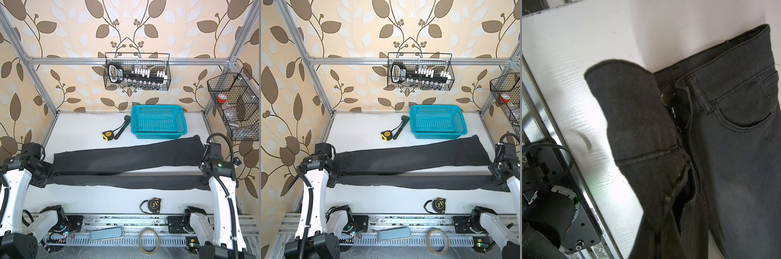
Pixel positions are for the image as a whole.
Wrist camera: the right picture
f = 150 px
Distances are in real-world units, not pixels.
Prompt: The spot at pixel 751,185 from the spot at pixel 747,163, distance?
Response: 4.5 cm.

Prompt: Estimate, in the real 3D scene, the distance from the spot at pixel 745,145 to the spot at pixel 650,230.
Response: 23.6 cm.

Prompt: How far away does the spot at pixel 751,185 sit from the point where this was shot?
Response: 26.1 cm.

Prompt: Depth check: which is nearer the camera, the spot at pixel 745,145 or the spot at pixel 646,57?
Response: The spot at pixel 646,57.

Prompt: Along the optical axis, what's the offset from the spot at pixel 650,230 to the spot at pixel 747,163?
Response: 18.3 cm.

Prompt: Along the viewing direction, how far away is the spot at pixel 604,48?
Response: 19.9 cm.

